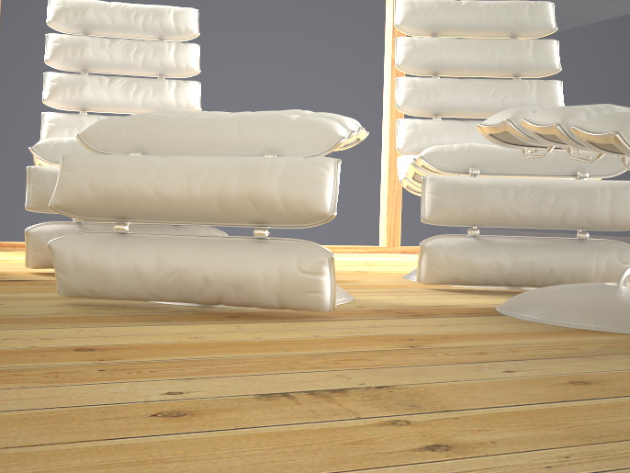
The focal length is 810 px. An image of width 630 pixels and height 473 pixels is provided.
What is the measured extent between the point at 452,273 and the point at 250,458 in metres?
1.53

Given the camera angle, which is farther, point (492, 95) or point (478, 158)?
point (492, 95)

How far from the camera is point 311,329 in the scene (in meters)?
1.39

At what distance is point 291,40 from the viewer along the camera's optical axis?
3713 millimetres

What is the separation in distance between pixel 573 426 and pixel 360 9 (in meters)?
3.30

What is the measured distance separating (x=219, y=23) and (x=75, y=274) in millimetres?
2255

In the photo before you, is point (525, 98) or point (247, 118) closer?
point (247, 118)

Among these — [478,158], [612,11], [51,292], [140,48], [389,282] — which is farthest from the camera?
[612,11]

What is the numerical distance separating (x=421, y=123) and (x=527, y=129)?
1125 millimetres

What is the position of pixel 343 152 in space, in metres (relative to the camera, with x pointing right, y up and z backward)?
(0.13, 0.40, -3.85)

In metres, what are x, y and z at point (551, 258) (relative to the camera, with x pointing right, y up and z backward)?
(0.60, -0.06, -2.13)

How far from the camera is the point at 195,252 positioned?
4.97 ft

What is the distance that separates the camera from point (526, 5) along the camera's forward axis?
288 centimetres

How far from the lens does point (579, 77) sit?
446cm

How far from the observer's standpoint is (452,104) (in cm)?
277

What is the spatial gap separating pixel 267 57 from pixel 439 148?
1654 mm

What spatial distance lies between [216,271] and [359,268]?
142 centimetres

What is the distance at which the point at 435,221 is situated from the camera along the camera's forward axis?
83.7 inches

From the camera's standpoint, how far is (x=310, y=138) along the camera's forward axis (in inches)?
62.4

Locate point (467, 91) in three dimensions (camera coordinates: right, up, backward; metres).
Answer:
(0.51, 0.49, -2.76)

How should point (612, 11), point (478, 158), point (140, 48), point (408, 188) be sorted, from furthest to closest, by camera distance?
point (612, 11) → point (140, 48) → point (408, 188) → point (478, 158)

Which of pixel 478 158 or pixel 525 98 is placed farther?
pixel 525 98

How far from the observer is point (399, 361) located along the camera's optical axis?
1.12m
